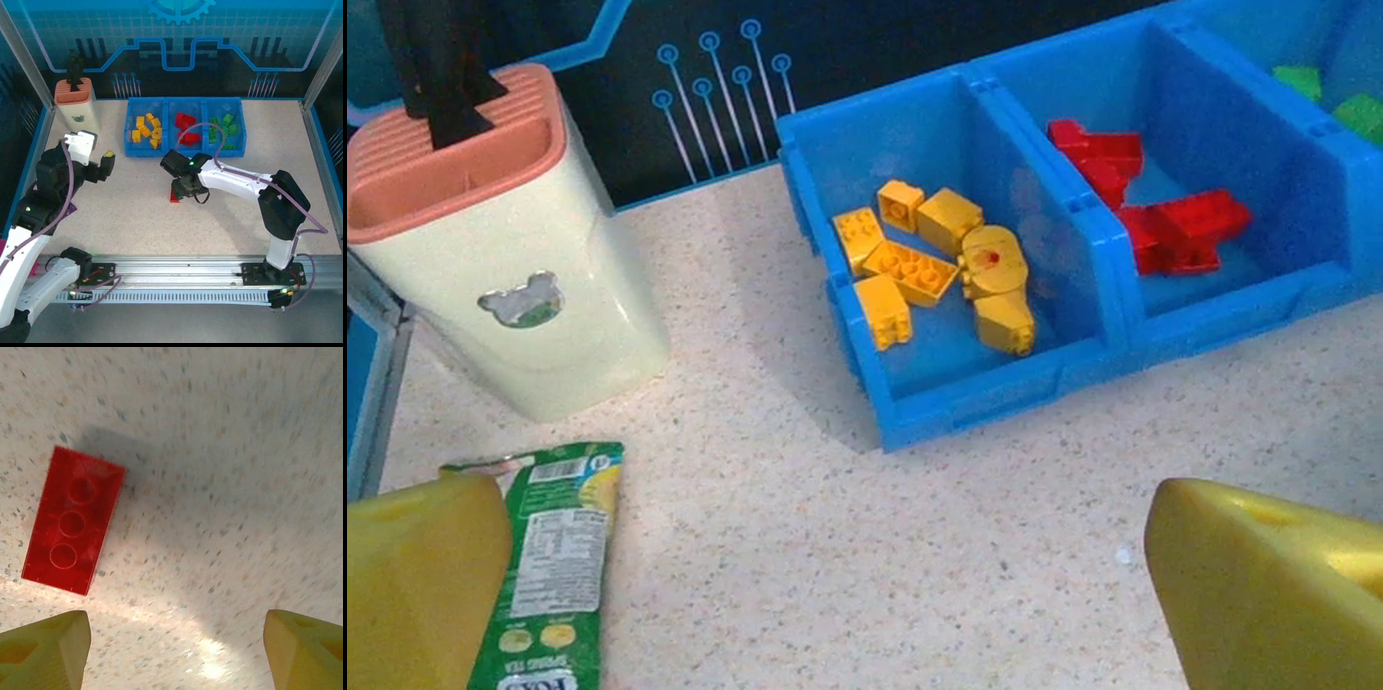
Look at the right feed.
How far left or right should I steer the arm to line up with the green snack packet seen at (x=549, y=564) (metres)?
left by 0.158

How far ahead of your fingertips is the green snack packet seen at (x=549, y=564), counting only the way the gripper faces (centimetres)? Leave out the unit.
20.7

